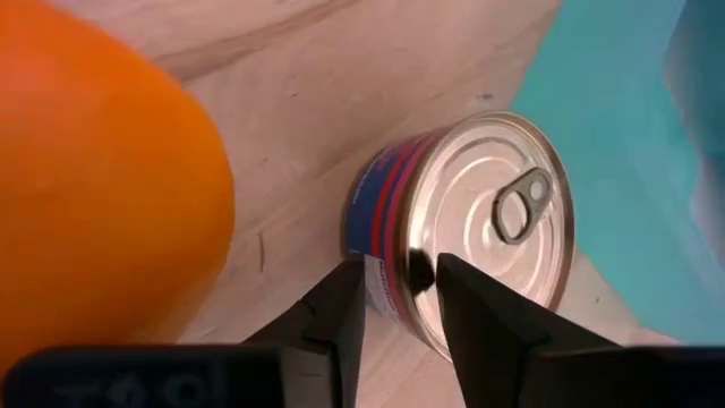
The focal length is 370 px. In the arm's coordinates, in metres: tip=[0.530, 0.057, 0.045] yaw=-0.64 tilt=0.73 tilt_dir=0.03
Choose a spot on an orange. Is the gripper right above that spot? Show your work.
Orange: pixel (102, 170)
Spot straight below the gripper: (400, 269)
Offset right in the picture ≈ -0.073 m
Offset up in the picture ≈ 0.026 m
Picture right, in the arm's axes = (cos(yaw), sin(yaw)) = (cos(-0.64), sin(-0.64)) = (0.802, -0.597)
Picture up, in the arm's axes = (-sin(yaw), cos(yaw)) = (0.597, 0.802)
Move = offset right · picture right + offset up · picture up = -0.073 · (0.802, -0.597) + 0.026 · (0.597, 0.802) = (-0.043, 0.064) m
Target = tip + move = (0.530, 0.057) + (-0.043, 0.064) = (0.487, 0.121) m
Length of the move = √((-0.043)² + 0.064²) = 0.077 m
Lined up (within 0.02 m)? 0.077 ≥ 0.02, so no
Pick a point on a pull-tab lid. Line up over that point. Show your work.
Pull-tab lid: pixel (476, 231)
Spot straight below the gripper: (400, 269)
Offset right in the picture ≈ 0.027 m
Offset up in the picture ≈ 0.011 m
Picture right, in the arm's axes = (cos(yaw), sin(yaw)) = (cos(-0.64), sin(-0.64)) = (0.802, -0.597)
Picture up, in the arm's axes = (-sin(yaw), cos(yaw)) = (0.597, 0.802)
Move = offset right · picture right + offset up · picture up = 0.027 · (0.802, -0.597) + 0.011 · (0.597, 0.802) = (0.028, -0.007) m
Target = tip + move = (0.530, 0.057) + (0.028, -0.007) = (0.558, 0.050) m
Length of the move = √(0.028² + (-0.007)²) = 0.029 m
Already lined up (within 0.02 m)? 0.029 ≥ 0.02, so no
